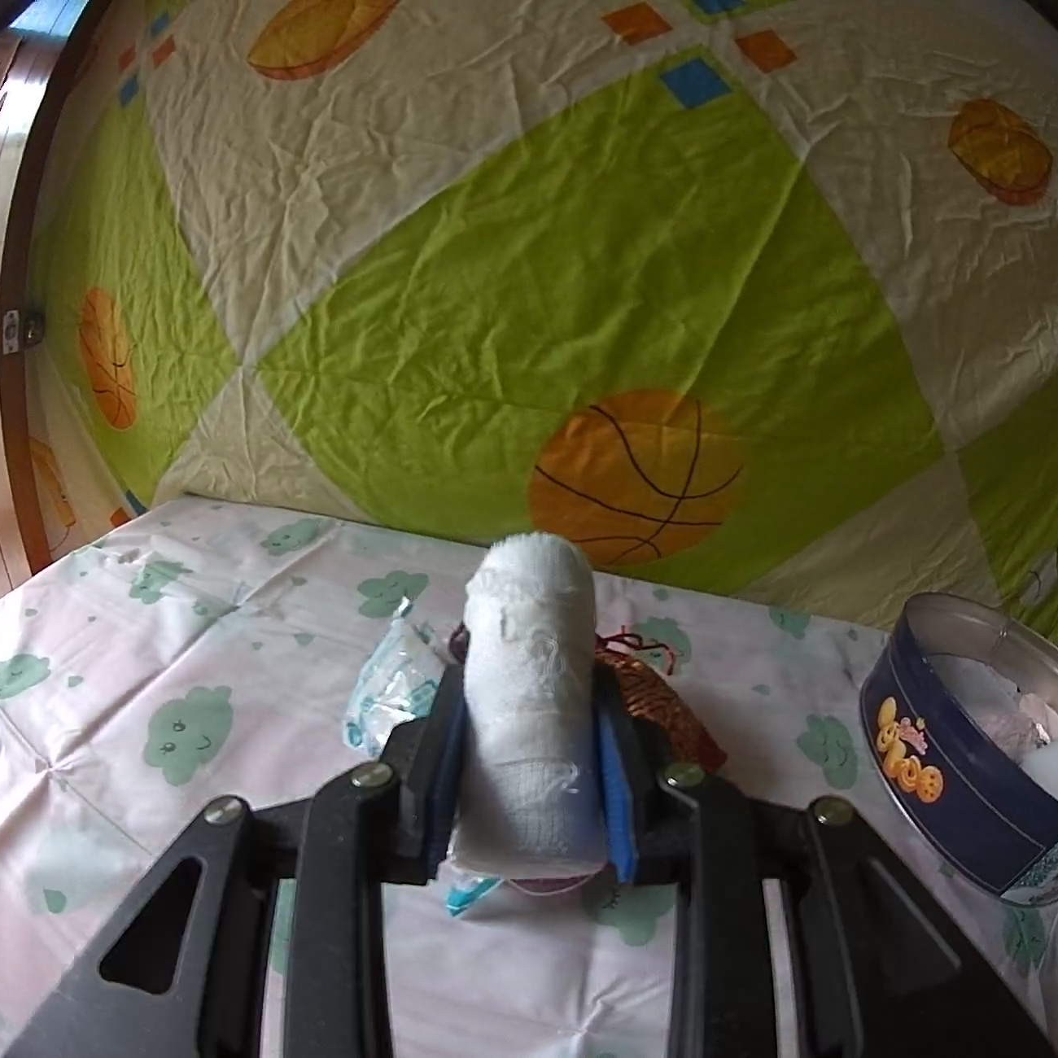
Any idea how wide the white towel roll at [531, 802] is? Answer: approximately 2.6 centimetres
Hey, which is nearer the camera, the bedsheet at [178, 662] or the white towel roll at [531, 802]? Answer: the white towel roll
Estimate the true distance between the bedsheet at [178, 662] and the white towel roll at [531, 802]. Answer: approximately 25.0 centimetres
